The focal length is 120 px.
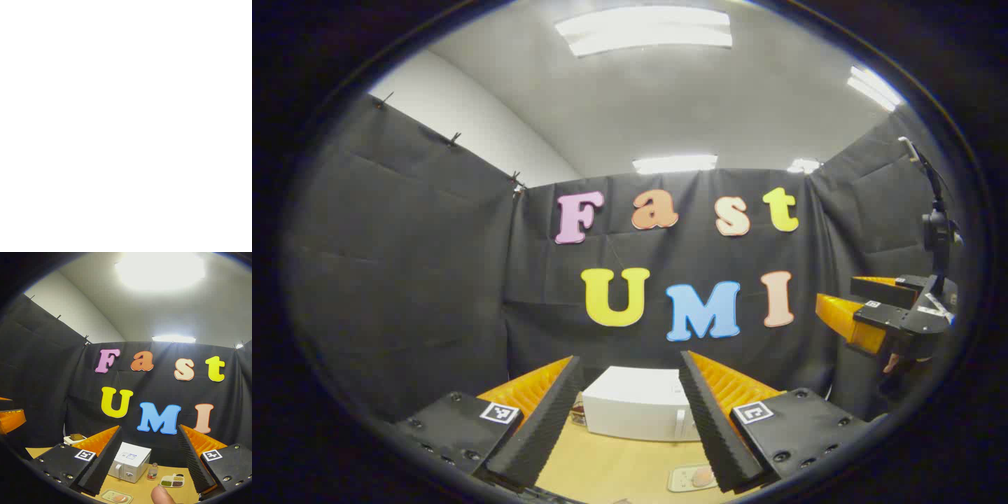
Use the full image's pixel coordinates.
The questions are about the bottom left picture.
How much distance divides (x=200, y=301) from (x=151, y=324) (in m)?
1.339

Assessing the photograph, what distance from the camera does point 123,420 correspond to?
2.998ft

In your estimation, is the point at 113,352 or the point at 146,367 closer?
the point at 146,367

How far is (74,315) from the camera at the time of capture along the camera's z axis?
5.415 ft

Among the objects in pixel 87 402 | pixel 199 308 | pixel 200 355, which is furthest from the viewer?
pixel 199 308

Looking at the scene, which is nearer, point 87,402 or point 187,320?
point 87,402

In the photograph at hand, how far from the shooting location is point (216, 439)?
52.1 cm

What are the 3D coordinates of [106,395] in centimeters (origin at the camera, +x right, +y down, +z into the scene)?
(-20.1, 18.8, 106.8)

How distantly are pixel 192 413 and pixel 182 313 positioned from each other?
2.188 m

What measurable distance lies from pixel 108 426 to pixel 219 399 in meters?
1.018

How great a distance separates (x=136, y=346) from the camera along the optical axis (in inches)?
44.54

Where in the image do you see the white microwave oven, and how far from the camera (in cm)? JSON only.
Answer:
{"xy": [129, 461], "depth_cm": 46.0}

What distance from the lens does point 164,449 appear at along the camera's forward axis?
68.6 cm

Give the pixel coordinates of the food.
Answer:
[119, 498]

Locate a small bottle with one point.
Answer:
(153, 471)

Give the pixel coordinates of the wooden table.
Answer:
(142, 490)

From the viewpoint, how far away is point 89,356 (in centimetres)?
133.6

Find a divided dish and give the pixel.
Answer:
(173,480)

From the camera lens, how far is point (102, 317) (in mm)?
2249

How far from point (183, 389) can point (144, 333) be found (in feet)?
7.999

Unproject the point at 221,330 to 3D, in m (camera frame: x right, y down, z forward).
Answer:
(2.109, -1.322, 1.628)

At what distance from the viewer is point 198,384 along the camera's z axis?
29.84 inches
